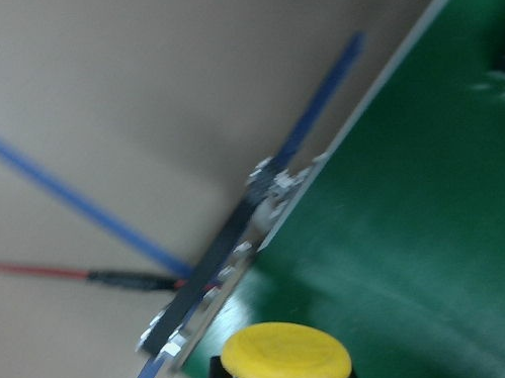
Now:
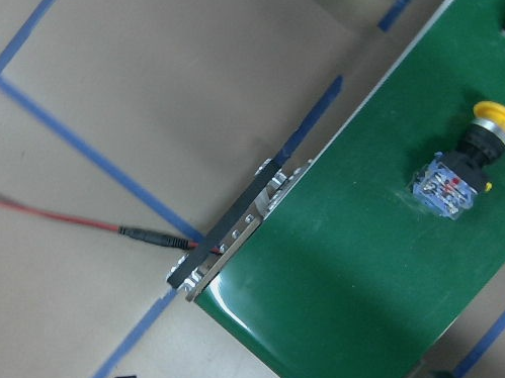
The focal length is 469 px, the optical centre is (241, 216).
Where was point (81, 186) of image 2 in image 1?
[35, 226]
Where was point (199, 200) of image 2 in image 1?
[185, 226]
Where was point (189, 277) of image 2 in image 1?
[170, 340]
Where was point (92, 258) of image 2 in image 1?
[60, 315]
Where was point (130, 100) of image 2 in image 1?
[81, 108]
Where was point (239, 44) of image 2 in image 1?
[211, 14]
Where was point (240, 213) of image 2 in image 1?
[232, 242]
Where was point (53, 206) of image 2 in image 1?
[4, 255]
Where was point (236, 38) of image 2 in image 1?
[206, 7]
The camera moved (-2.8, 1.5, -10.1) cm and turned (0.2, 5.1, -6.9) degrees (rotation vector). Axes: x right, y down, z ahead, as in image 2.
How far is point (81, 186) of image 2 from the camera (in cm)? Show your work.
Same point in image 1: (35, 226)
Lens distortion: small
With the camera's turn undone = (35, 226) rotated by (-0.2, -5.1, 6.9) degrees = (-17, 200)
Disparity in x = -17 - 81 = -98 px
Pixels from centre = -17 - 241 = -258 px
Depth = (focal length * move right - pixels from centre * move ahead) / disparity = (469 * (-2.8) - (-258) * (-10.1)) / (-98) = (-1313.2 - 2605.8) / (-98) = -3919 / (-98) = 40.0 cm
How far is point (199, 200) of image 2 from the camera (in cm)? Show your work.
Same point in image 1: (185, 226)
Lens distortion: small
With the camera's turn undone = (185, 226) rotated by (-0.2, -5.1, 6.9) degrees = (141, 218)
Disparity in x = 141 - 199 = -58 px
Pixels from centre = 141 - 241 = -100 px
Depth = (focal length * move right - pixels from centre * move ahead) / disparity = (469 * (-2.8) - (-100) * (-10.1)) / (-58) = (-1313.2 - 1010) / (-58) = -2323.2 / (-58) = 40.1 cm
